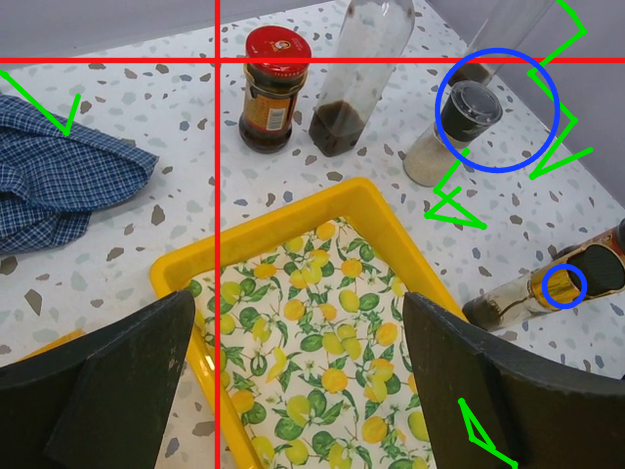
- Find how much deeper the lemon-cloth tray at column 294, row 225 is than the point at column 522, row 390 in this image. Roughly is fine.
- About 34 cm further away.
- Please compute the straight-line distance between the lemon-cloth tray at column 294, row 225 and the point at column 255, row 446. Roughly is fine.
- I'd say 21 cm.
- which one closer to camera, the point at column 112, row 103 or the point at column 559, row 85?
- The point at column 112, row 103 is the nearer one.
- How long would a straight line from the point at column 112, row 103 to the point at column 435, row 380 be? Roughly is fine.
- It comes to 50 cm.
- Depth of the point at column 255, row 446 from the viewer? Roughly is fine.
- That's 33 cm.
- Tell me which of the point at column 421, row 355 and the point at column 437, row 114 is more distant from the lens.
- Farther: the point at column 437, row 114
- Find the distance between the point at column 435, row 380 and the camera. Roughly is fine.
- 11 cm.
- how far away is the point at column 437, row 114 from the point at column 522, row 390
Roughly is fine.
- Best guess: 59 cm.
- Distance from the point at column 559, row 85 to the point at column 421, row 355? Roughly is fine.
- ~72 cm
